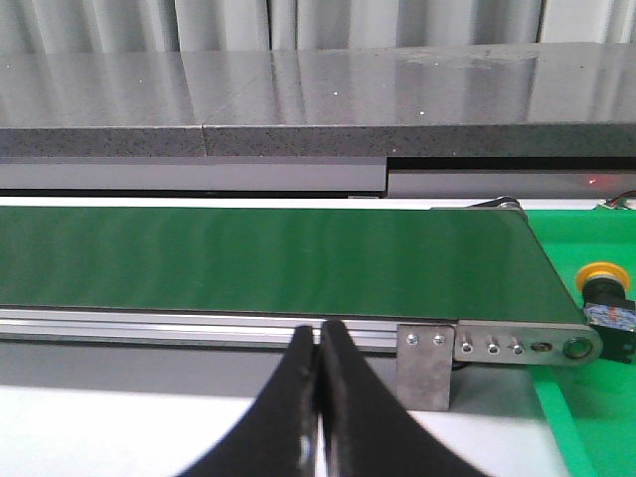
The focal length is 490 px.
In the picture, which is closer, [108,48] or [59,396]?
[59,396]

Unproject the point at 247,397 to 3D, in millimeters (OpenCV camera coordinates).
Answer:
(-46, 117, 338)

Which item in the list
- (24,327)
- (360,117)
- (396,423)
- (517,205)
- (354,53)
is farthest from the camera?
(354,53)

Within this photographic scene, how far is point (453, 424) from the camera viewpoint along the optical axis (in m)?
0.31

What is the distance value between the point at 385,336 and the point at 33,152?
0.54m

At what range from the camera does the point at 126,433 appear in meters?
0.31

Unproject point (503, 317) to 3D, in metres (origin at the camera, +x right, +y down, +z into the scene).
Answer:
(0.112, 0.054, 0.291)

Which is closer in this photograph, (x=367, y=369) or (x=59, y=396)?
(x=367, y=369)

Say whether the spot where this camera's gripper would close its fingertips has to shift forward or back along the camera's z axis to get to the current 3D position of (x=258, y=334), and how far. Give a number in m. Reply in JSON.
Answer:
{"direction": "forward", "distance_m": 0.194}

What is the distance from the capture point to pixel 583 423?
0.30 metres

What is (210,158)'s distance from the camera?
0.62m

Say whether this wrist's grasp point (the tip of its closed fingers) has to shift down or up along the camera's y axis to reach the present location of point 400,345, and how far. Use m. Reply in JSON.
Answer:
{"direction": "down", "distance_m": 0.040}

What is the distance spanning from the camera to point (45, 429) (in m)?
0.32

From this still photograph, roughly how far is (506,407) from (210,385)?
20.1cm

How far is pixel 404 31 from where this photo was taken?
1.12 metres

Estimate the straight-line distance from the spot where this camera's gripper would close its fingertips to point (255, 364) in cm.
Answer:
26.5

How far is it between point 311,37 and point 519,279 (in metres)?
0.90

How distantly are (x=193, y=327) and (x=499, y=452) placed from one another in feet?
0.66

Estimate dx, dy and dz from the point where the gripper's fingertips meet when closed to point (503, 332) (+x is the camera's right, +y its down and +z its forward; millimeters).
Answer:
(106, 29, 169)

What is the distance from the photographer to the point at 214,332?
0.31 m

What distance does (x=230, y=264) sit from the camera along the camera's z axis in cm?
35.7

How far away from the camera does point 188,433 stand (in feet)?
1.03

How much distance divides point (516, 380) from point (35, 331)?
32.7cm

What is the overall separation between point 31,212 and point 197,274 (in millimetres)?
205

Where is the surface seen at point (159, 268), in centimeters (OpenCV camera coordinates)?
(-11.3, 3.0, 35.6)

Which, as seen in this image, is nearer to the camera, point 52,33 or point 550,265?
point 550,265

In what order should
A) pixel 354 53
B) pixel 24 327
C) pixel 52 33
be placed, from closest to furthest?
pixel 24 327, pixel 354 53, pixel 52 33
